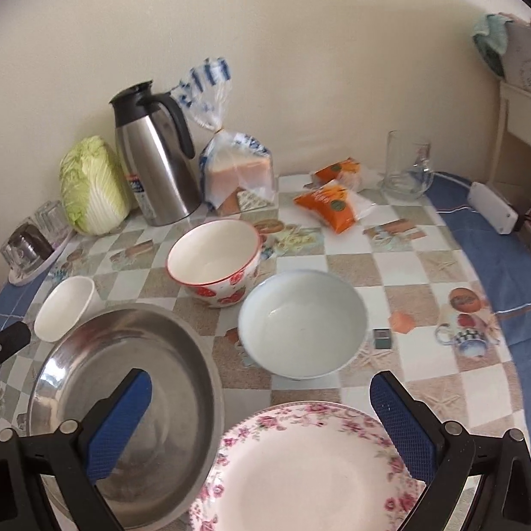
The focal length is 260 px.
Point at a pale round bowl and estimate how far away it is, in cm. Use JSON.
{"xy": [303, 324], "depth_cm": 26.0}
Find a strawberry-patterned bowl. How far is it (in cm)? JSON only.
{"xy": [216, 260], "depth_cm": 35.8}
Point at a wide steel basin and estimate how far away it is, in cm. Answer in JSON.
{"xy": [177, 411], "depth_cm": 21.3}
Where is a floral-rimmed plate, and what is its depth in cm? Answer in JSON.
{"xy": [305, 476], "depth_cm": 18.1}
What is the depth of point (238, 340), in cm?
28.4
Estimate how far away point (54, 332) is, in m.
0.30
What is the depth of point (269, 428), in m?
0.20
